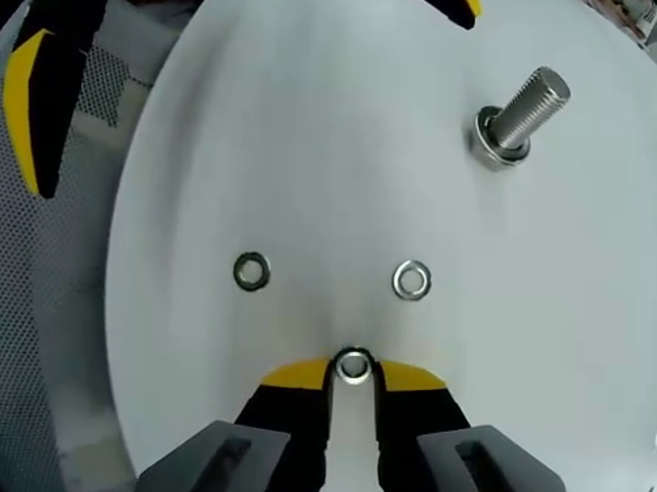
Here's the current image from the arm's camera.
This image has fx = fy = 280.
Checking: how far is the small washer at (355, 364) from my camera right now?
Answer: 12.4 cm
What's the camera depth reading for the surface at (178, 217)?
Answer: 14.1 cm
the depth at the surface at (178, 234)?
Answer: 14.0 cm
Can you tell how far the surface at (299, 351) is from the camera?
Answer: 12.7 cm
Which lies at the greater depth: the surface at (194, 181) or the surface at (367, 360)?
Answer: the surface at (194, 181)
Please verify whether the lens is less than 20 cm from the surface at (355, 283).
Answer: yes
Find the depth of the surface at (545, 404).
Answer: 11.2 cm
